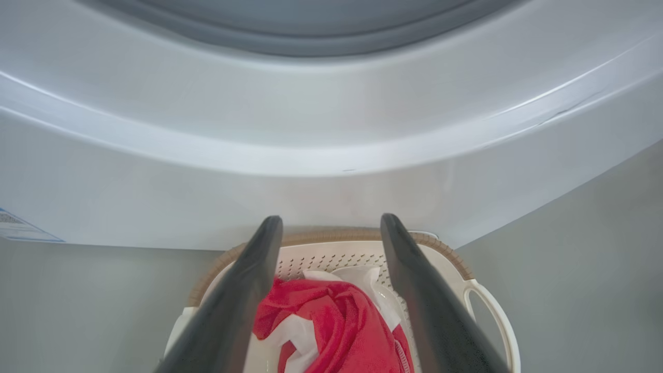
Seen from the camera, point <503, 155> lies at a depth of 7.0 in.
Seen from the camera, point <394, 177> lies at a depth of 8.0 in.
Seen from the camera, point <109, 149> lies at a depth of 6.7 in.
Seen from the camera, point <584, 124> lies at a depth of 5.9 in.
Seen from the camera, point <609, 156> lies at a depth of 7.2 in.
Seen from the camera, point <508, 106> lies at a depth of 6.0 in.
